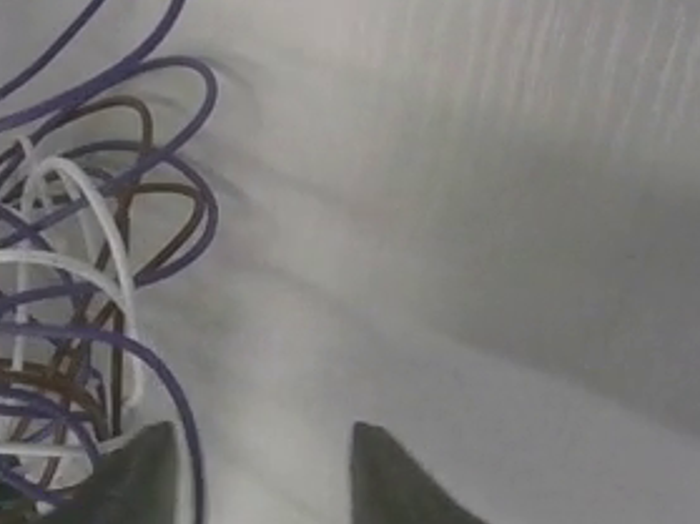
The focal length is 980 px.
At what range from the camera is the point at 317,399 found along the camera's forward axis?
0.18 meters

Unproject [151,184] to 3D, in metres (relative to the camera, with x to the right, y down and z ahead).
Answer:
(-0.038, -0.015, 0.191)

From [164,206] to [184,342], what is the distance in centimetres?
2.7

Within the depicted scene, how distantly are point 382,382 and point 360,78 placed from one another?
0.05m

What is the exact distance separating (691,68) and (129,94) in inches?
4.12

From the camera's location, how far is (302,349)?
181mm

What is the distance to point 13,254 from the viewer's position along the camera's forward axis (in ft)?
0.55

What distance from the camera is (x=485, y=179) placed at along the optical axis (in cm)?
15.7

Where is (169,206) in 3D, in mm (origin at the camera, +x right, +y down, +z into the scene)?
(-35, -11, 192)

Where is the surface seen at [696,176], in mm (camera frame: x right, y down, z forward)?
(48, -12, 141)

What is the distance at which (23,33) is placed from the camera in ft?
0.68

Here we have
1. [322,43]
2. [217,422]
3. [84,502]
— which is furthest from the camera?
[217,422]

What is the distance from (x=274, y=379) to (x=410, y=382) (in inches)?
1.14

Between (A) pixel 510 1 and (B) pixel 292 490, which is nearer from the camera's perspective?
(A) pixel 510 1

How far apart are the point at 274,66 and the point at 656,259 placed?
73 millimetres

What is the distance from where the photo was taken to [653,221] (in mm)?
145

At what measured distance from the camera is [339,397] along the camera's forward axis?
0.18 meters

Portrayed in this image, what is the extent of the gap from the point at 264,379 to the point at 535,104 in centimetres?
7.2

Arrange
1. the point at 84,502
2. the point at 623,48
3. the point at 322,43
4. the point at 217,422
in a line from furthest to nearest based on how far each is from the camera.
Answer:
1. the point at 217,422
2. the point at 322,43
3. the point at 623,48
4. the point at 84,502

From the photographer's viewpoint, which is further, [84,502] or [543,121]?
[543,121]

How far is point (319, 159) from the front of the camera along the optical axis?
0.17 m

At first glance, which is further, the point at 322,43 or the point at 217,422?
the point at 217,422

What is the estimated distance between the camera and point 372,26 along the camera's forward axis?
16.4cm
